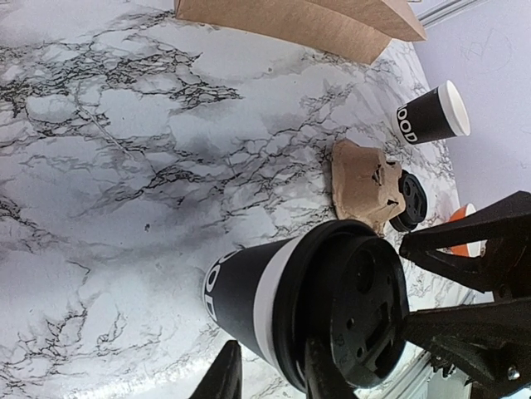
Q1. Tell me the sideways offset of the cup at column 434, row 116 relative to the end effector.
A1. 9.1 in to the right.

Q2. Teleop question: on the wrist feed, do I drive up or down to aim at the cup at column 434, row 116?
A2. Up.

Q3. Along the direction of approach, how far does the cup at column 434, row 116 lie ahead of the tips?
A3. 11.8 in.

